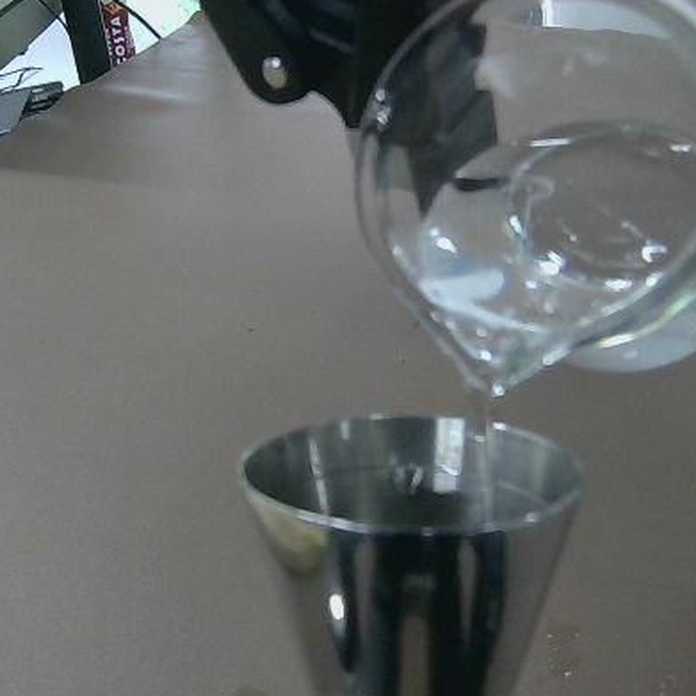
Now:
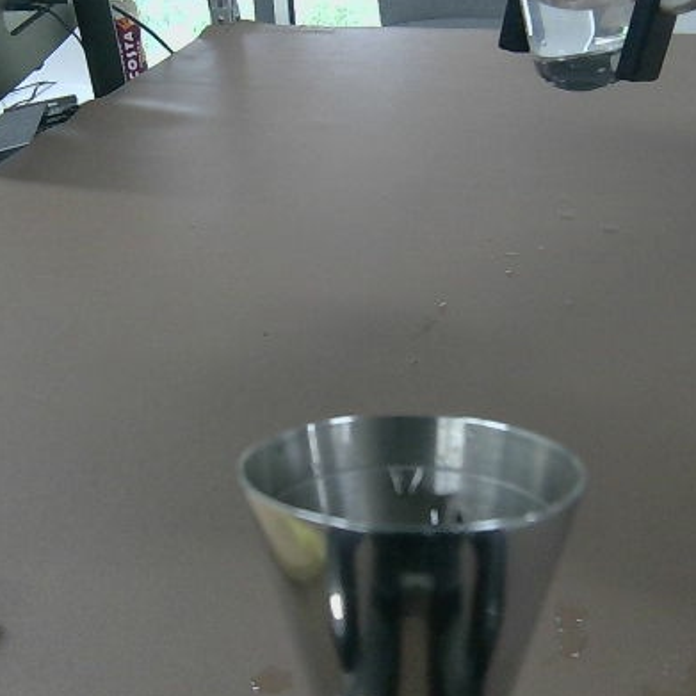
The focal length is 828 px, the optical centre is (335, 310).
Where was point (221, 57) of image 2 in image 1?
[210, 43]
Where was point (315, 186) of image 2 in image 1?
[304, 176]
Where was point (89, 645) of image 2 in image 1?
[56, 661]
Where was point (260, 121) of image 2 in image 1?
[249, 109]
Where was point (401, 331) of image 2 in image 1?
[389, 329]
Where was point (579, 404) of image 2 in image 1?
[573, 406]
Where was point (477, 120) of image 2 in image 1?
hidden
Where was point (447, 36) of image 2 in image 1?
hidden
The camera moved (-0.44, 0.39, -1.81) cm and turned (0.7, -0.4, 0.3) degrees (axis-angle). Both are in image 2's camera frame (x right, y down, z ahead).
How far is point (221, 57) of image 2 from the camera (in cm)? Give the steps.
Same point in image 1: (210, 43)
Lens distortion: small
Without the rotation = (210, 43) rotated by (-0.7, 0.4, -0.3) degrees = (215, 55)
Disparity in x = 215 − 221 = -6 px, too small to triangulate
Depth by eye ≈ 107.6 cm
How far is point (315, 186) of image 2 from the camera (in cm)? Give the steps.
Same point in image 1: (304, 176)
Lens distortion: small
Without the rotation = (304, 176) rotated by (-0.7, 0.4, -0.3) degrees = (309, 187)
Disparity in x = 309 − 315 = -6 px, too small to triangulate
Depth by eye ≈ 70.8 cm
